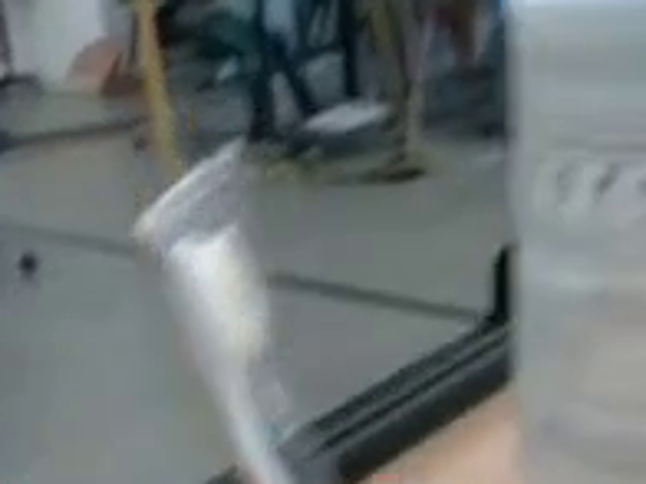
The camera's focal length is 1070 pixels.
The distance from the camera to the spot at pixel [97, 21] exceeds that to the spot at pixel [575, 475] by 5.40 metres.
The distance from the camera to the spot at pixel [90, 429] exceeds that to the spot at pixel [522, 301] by 2.08 metres.
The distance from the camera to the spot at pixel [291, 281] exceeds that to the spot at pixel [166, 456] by 1.08 metres.
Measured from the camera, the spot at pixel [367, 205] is 4.18 metres away.
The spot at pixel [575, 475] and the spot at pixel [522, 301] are 0.06 metres apart.
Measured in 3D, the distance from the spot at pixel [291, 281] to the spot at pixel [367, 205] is 0.83 metres.
